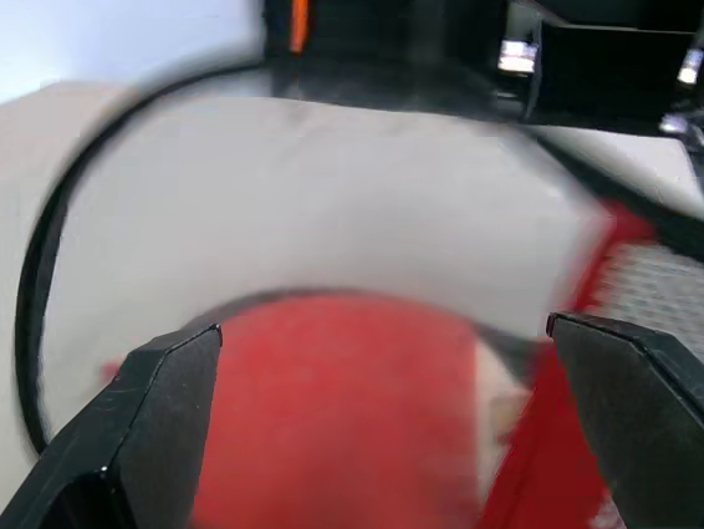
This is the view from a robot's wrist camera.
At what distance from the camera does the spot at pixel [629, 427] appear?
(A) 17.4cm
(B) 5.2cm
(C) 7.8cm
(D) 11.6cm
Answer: C
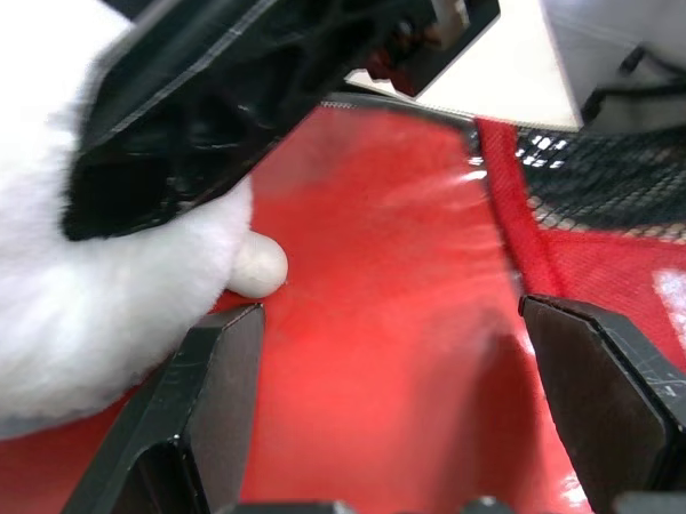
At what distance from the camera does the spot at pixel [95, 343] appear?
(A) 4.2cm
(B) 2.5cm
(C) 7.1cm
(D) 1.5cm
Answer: C
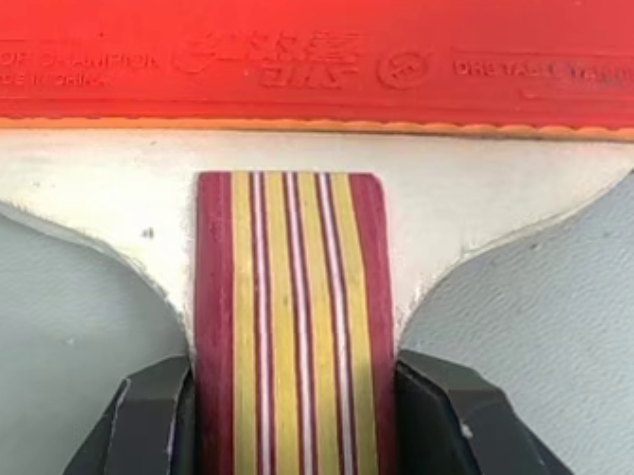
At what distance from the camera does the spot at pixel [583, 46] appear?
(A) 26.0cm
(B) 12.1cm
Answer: B
